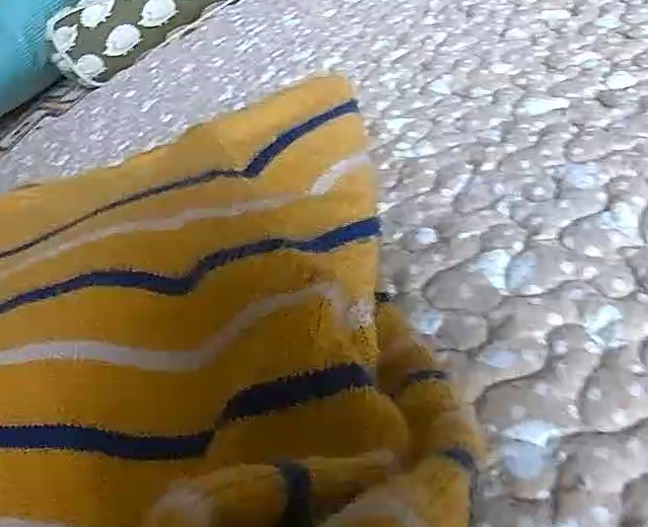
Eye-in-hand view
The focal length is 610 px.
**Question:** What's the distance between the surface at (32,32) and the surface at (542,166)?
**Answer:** Just about 694 mm.

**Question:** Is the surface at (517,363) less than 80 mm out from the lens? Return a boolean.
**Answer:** False

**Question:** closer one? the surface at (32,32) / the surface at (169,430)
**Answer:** Going with the surface at (169,430).

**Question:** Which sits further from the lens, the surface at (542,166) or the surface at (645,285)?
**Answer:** The surface at (542,166) lies farther out.

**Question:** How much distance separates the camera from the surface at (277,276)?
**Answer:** About 129 mm.

